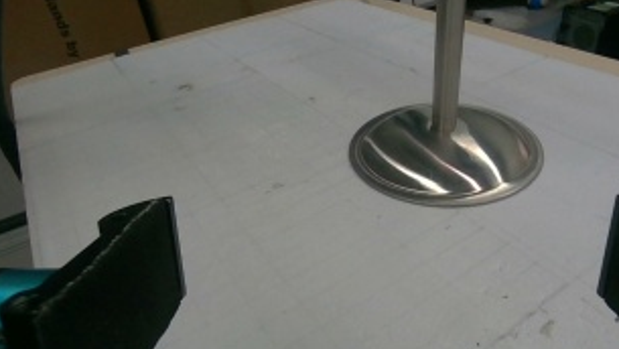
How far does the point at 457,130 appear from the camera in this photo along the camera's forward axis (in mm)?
336

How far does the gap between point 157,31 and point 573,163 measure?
1516 mm

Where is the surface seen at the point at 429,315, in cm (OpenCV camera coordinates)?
(6.1, 7.1, 21.7)

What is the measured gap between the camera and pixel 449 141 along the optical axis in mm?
328

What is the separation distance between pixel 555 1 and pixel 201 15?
192.6 cm

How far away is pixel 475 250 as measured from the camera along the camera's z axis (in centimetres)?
24.8

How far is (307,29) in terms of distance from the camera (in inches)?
24.76

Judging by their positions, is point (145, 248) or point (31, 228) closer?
point (145, 248)

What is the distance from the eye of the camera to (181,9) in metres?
1.55

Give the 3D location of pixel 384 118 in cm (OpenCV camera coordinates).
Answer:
(6.5, -4.8, 37.9)

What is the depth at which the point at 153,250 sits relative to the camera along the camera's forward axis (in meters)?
0.08

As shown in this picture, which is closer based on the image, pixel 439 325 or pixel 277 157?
pixel 439 325

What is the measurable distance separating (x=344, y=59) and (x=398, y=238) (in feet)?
1.02

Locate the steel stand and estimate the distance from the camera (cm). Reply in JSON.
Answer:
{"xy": [445, 145], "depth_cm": 32.4}

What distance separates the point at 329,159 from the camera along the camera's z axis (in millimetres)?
349

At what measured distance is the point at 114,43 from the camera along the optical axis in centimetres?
150.8

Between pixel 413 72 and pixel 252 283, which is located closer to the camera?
pixel 252 283
